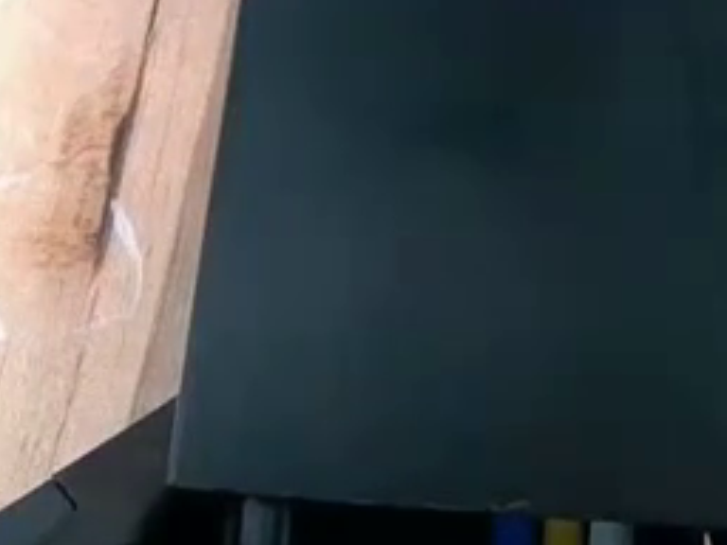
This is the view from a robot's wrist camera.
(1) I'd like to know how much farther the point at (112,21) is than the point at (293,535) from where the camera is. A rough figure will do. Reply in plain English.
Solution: It's 0.06 metres farther away.
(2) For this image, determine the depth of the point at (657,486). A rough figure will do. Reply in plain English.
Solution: The point at (657,486) sits about 0.07 metres away.
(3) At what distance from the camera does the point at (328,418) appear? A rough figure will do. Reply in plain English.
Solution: Looks like 0.07 metres.
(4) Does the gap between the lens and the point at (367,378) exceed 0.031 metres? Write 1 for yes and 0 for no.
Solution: 1
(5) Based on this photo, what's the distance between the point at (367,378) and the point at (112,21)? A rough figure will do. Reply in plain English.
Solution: They're about 0.09 metres apart.
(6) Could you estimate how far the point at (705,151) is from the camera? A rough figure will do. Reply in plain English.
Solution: Somewhere near 0.08 metres.
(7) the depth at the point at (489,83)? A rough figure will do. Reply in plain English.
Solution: The point at (489,83) sits about 0.08 metres away.
